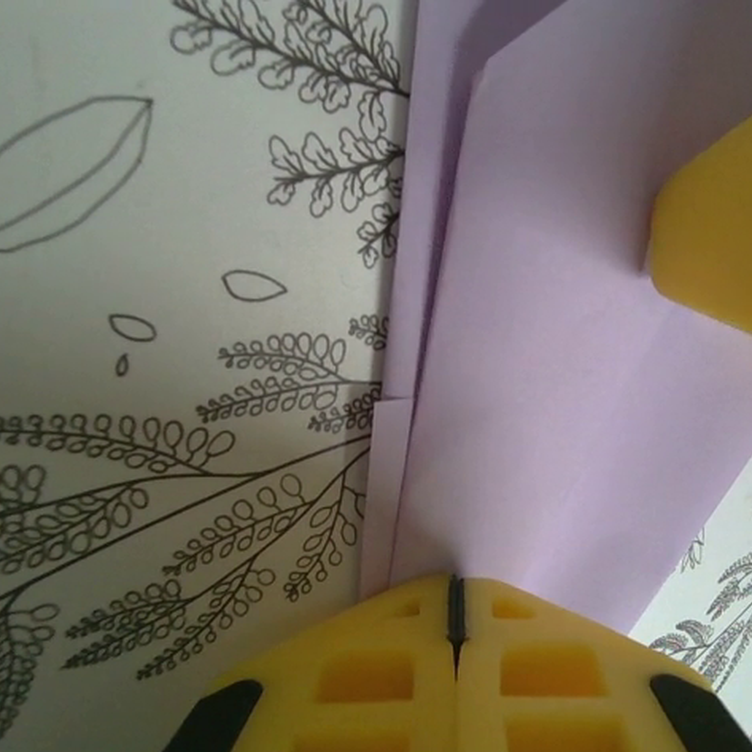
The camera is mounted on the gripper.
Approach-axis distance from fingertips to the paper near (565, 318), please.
1.5 centimetres
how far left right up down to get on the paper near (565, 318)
1.6 centimetres to the right, 4.1 centimetres up
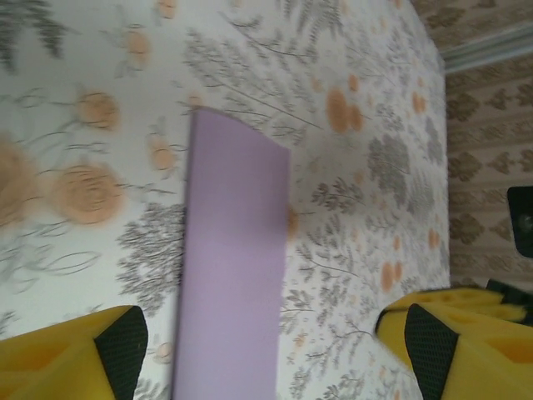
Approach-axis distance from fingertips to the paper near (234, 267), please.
10.4 centimetres
